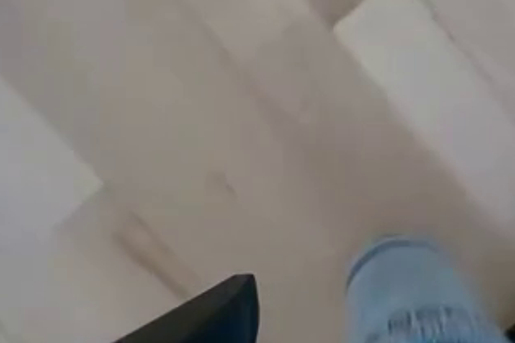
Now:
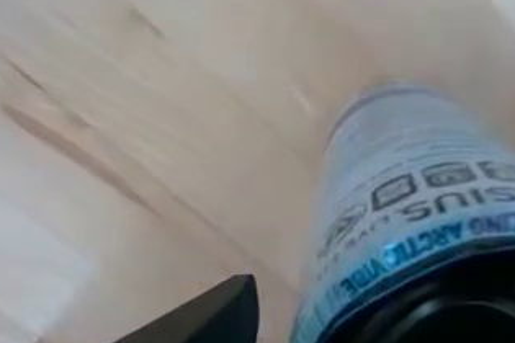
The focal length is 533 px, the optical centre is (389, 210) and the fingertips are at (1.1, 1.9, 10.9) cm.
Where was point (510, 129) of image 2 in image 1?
[475, 278]
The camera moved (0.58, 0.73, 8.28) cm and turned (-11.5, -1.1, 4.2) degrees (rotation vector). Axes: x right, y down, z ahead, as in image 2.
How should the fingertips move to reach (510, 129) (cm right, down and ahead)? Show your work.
Same point in image 1: (475, 278)
Lens distortion: small
Without the rotation = (475, 278) rotated by (11.5, 1.1, -4.2) degrees = (486, 164)
Parallax in y = 164 - 129 = 35 px
Pixels from centre = 164 - 210 = -46 px
Depth = (focal length * move down - pixels from centre * move ahead) / parallax = (533 * 0.73 - (-46) * 8.28) / 35 = (389.09 - (-380.88)) / 35 = 769.97 / 35 = 22.0 cm
Right of the camera = (x - centre x) * depth / focal length = (510 - 389) * 22.0 / 533 = 5.0 cm
Down from the camera = (y - centre y) * depth / focal length = (129 - 210) * 22.0 / 533 = -3.3 cm
Offset = (right, down, depth) - fingertips = (5.0, -3.3, 22.0) - (1.1, 1.9, 10.9) = (3.9, -5.2, 11.1) cm
Is that point where the fingertips would close? no
